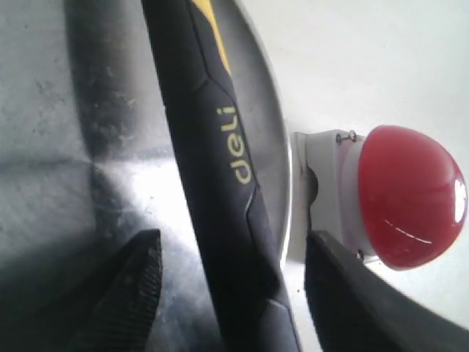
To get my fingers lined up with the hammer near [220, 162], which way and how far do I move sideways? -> 0.5 centimetres left
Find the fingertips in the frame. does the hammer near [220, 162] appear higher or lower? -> higher
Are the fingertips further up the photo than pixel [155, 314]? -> yes
